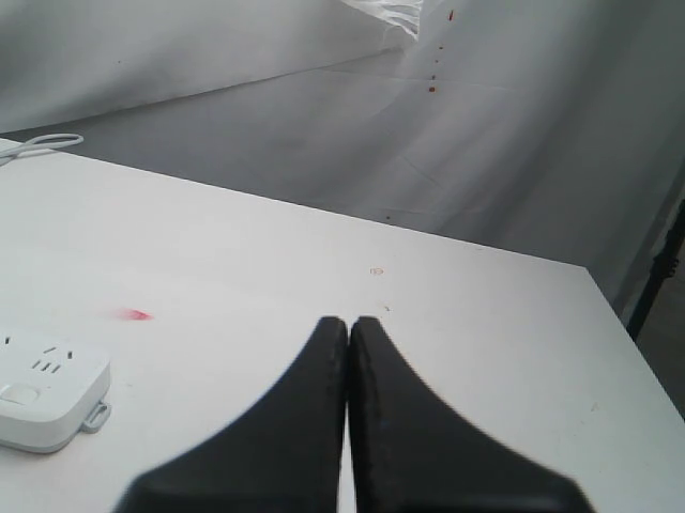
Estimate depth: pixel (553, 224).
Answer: Relative to the camera, pixel (553, 224) sits at a depth of 97.5 cm.
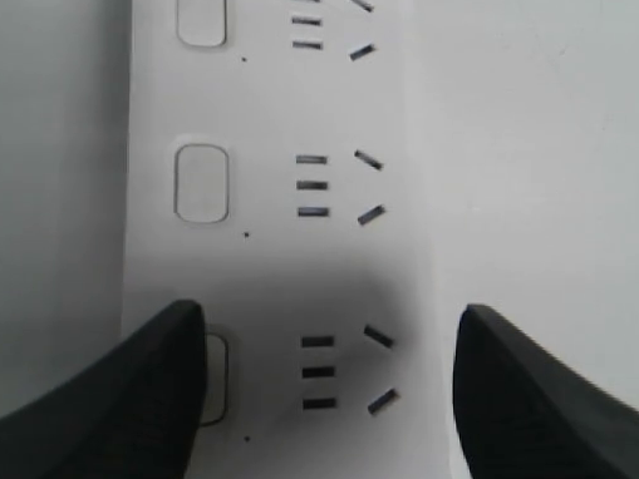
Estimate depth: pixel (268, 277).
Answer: Relative to the camera, pixel (268, 277) sits at a depth of 13.4 cm.
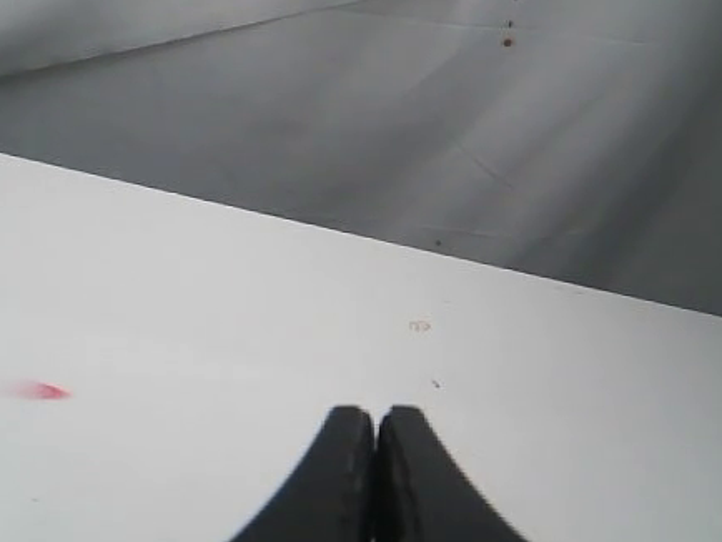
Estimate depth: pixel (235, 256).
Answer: Relative to the camera, pixel (235, 256) sits at a depth of 61.4 cm.
